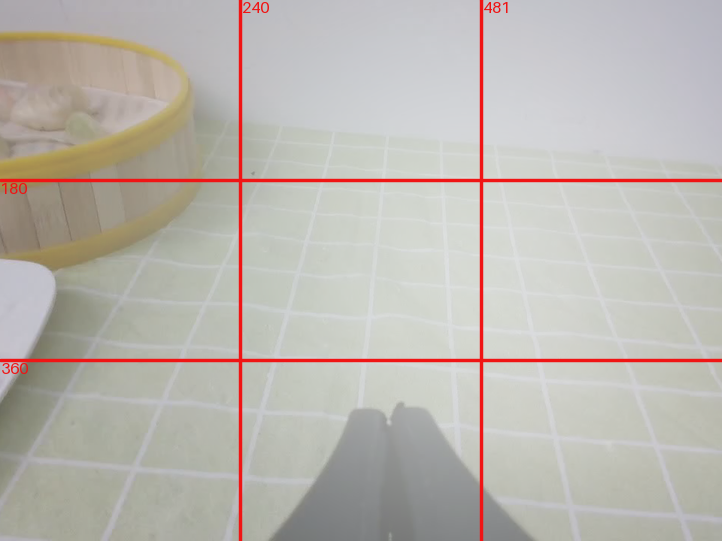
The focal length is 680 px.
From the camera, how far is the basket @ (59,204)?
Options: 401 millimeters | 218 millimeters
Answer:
401 millimeters
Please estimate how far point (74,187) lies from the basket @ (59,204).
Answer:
13 millimeters.
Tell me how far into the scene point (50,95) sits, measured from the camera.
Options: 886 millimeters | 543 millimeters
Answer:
543 millimeters
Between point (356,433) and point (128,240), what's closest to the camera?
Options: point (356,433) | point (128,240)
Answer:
point (356,433)
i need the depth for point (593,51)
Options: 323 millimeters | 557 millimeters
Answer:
557 millimeters
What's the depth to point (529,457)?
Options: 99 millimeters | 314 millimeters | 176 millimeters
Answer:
314 millimeters
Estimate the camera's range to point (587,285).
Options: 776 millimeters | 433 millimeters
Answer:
433 millimeters
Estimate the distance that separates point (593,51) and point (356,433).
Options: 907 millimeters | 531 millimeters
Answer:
531 millimeters
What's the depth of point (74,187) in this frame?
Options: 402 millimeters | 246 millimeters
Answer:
402 millimeters
